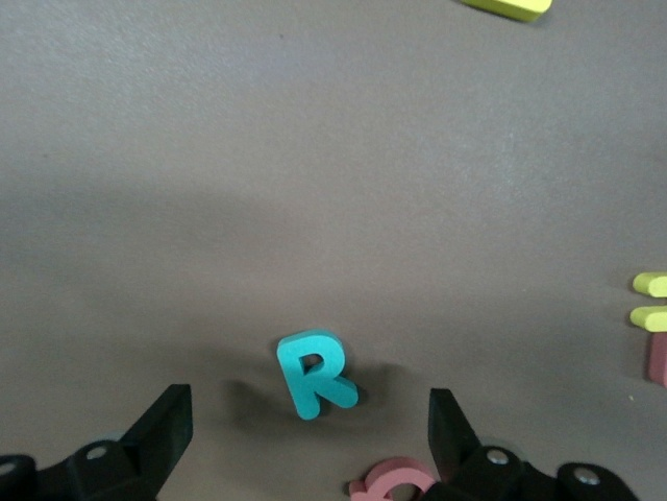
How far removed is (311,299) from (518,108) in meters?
0.109

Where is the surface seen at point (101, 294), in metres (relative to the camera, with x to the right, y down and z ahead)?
(-0.093, 0.016, 0.159)

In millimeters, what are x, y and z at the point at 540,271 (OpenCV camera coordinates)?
(83, 7, 164)

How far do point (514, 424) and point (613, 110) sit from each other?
0.134 meters

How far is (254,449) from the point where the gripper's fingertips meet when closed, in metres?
0.033

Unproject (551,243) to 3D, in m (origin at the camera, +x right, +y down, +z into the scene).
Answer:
(0.087, -0.005, 0.162)

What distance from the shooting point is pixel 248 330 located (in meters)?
0.164

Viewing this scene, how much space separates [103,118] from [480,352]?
0.174 meters

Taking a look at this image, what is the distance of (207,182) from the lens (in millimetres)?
154

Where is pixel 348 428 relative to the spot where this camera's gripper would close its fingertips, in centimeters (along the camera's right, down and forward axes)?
(1.5, 1.2, 0.7)

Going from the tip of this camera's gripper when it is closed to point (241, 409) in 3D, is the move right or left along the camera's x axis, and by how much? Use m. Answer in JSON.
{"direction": "left", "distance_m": 0.030}

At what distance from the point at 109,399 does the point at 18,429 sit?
40 millimetres

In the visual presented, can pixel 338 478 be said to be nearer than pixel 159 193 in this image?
No

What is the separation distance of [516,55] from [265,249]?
0.120 metres

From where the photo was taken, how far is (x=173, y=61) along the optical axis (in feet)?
0.482

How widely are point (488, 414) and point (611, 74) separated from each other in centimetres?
14.4

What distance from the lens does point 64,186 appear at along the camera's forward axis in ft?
0.500

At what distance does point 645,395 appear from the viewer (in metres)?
0.174

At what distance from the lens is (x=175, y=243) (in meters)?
0.157

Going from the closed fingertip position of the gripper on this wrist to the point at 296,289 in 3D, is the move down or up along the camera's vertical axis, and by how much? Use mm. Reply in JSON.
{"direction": "up", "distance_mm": 48}

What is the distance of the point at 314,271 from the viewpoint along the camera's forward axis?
16.1cm

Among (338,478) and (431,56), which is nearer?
(431,56)

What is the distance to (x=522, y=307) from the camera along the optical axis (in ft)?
0.544

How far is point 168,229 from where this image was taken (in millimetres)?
156
